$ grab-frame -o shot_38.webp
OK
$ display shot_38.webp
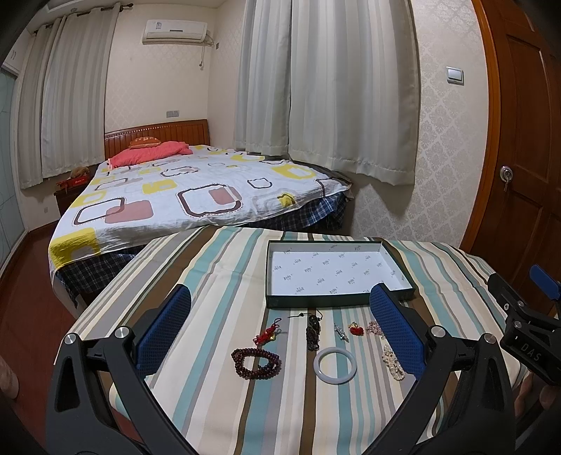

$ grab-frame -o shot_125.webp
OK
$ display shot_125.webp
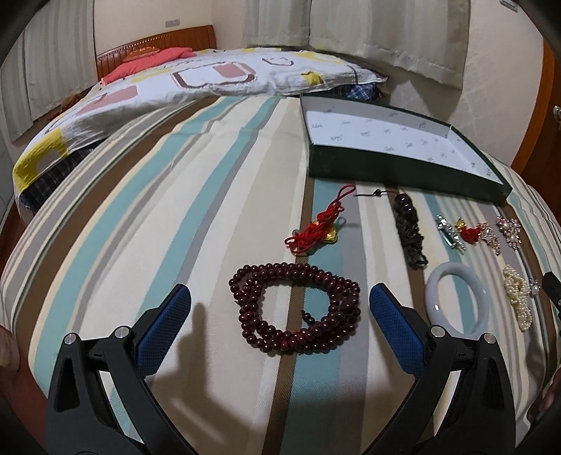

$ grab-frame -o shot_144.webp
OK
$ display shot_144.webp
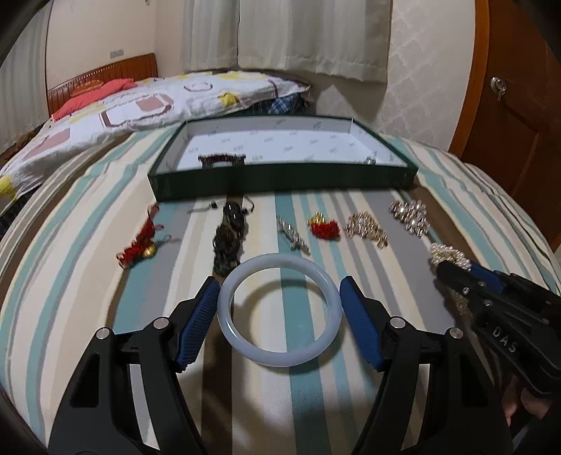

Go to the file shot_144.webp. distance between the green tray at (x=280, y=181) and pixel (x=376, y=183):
0.12m
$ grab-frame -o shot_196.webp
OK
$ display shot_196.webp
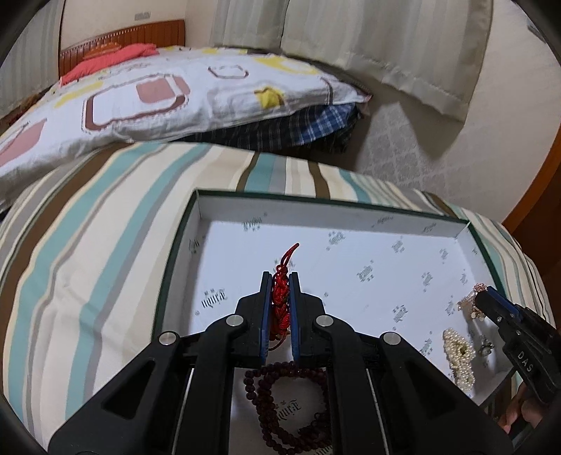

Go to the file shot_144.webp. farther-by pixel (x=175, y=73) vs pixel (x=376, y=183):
1.37m
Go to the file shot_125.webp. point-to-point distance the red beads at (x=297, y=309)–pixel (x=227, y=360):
0.05m
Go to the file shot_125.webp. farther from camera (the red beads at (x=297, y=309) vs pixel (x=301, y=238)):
Pixel (x=301, y=238)
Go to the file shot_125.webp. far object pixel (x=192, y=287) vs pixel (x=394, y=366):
Pixel (x=192, y=287)
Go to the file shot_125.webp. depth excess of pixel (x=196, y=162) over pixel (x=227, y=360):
0.12m
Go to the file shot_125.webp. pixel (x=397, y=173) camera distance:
0.19m
